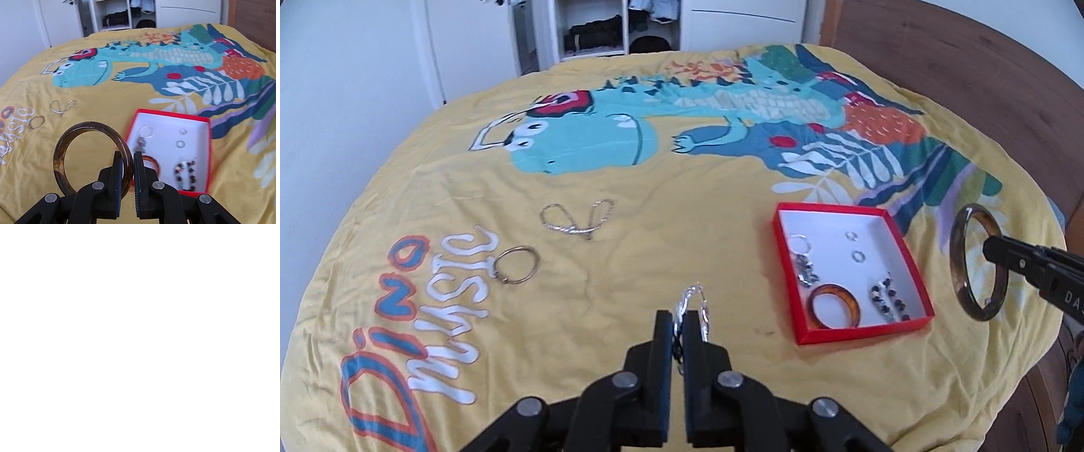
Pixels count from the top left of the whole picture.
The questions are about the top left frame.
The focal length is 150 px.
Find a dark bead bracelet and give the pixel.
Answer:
(186, 173)

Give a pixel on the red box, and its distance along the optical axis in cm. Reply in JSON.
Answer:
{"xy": [208, 146], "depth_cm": 33.6}

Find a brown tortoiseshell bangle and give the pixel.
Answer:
[65,146]

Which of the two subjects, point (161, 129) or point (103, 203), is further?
point (161, 129)

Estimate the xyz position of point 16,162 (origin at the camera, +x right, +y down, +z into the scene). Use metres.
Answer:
(-0.367, 0.150, 0.334)

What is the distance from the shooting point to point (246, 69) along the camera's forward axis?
0.523 m

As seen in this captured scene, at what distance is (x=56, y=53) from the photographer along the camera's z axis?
3.327ft

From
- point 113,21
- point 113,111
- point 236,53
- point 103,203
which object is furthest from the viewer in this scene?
point 113,21

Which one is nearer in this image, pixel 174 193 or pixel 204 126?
pixel 174 193

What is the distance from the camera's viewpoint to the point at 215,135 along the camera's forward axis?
383 millimetres

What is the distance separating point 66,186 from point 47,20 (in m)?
2.590

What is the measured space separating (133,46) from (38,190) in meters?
0.868

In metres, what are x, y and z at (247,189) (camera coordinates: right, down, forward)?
(0.260, 0.174, 0.253)

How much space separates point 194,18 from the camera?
52.88 inches

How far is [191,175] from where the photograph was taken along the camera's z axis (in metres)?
0.307

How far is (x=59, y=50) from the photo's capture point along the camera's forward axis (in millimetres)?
1058

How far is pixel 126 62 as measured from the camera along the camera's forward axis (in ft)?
2.376

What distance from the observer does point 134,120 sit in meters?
0.415

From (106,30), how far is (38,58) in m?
0.858

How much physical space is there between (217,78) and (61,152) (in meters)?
0.630
